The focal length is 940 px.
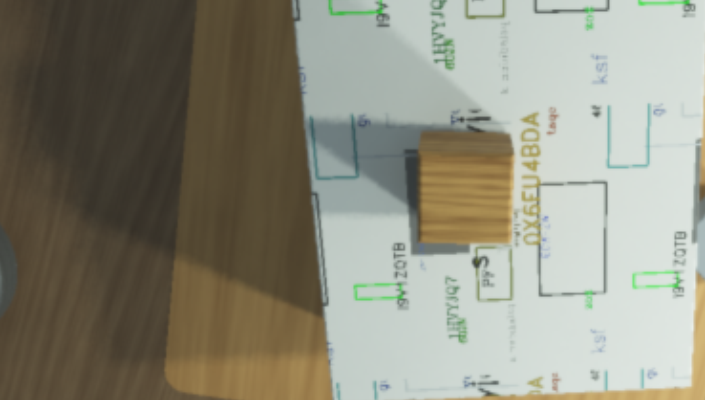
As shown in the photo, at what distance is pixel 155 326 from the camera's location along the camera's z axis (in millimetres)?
532

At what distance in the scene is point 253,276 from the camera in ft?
1.697

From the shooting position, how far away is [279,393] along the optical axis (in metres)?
0.537

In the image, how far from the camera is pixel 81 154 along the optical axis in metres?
0.507

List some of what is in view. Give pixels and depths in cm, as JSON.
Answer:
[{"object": "box", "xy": [579, 175], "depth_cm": 39.8}, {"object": "cube", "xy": [465, 188], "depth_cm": 36.7}]
